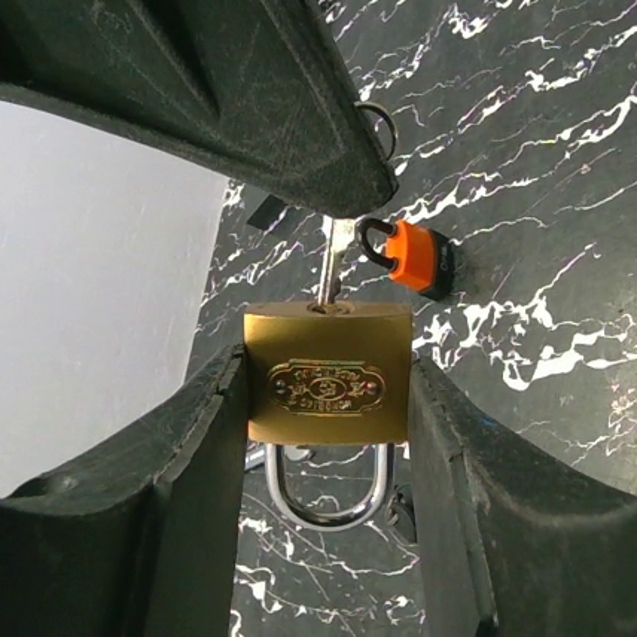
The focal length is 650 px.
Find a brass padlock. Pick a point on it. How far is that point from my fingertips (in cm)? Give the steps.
Where the fingertips would meet: pixel (329, 362), depth ~ 14.9 cm
Brass padlock: pixel (326, 350), depth ~ 13.8 cm
Forward = object depth - fingertip depth = 13.8 - 14.9 = -1.1 cm
Right of the fingertips ~ 0.0 cm
Down from the fingertips ~ -0.4 cm
Total distance = sqrt(forward**2 + right**2 + down**2) = sqrt((-1.1)**2 + 0.0**2 + (-0.4)**2) = 1.2 cm
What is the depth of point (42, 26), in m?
0.12
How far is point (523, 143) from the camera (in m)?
0.41
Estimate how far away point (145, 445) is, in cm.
8.9
